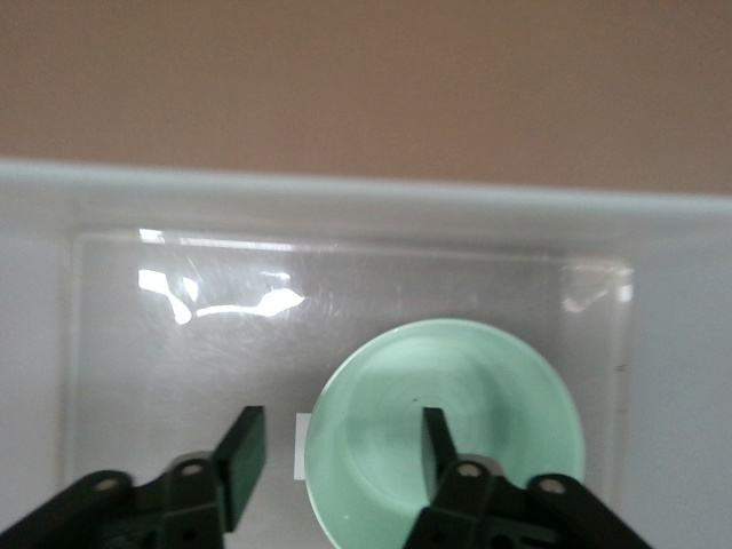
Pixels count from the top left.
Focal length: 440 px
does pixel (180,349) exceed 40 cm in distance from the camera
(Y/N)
N.
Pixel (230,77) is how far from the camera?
Approx. 23.1 cm.
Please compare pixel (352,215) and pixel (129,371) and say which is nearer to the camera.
Pixel (352,215).
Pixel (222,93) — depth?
Approx. 23.1 cm.
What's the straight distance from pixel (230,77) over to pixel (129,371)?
Approx. 16.3 cm.
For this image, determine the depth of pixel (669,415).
Approx. 21.4 cm.
